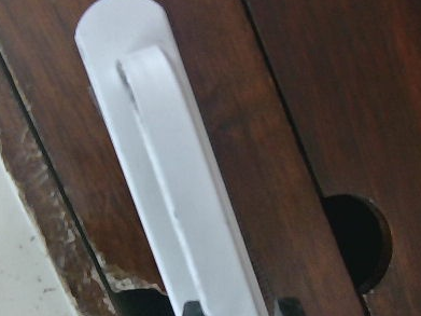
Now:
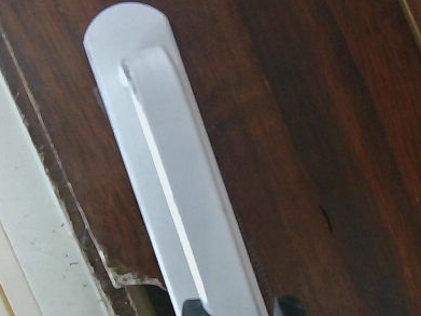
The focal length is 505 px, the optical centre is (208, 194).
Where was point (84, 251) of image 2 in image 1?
[62, 276]
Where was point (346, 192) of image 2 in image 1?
[413, 193]
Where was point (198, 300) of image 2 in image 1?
moved
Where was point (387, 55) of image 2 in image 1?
out of view
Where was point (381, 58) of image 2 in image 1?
out of view
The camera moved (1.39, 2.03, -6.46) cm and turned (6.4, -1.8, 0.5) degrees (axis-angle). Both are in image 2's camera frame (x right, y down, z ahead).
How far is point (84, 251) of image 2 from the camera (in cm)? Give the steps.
In image 1: (62, 276)
Lens distortion: small
Corrected for the turn = (62, 276) rotated by (-6.4, 1.8, -0.5) degrees = (77, 335)
Parallax in y = 335 - 251 = 84 px
Pixels from centre = 335 - 194 = 141 px
Depth = (focal length * move down - pixels from centre * move ahead) / parallax = (505 * 2.03 - 141 * (-6.46)) / 84 = (1025.15 - (-910.86)) / 84 = 1936.01 / 84 = 23.0 cm
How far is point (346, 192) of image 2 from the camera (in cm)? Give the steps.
In image 1: (413, 193)
Lens distortion: small
Corrected for the turn = (413, 193) rotated by (-6.4, 1.8, -0.5) degrees = (433, 248)
Parallax in x = 433 - 346 = 87 px
Pixels from centre = 433 - 208 = 225 px
Depth = (focal length * move right - pixels from centre * move ahead) / parallax = (505 * 1.39 - 225 * (-6.46)) / 87 = (701.95 - (-1453.5)) / 87 = 2155.45 / 87 = 24.8 cm
